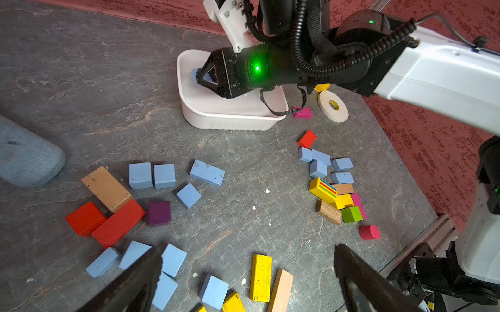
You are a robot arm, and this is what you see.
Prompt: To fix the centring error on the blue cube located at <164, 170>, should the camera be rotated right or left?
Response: Left

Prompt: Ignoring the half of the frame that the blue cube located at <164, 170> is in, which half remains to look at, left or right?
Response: Right

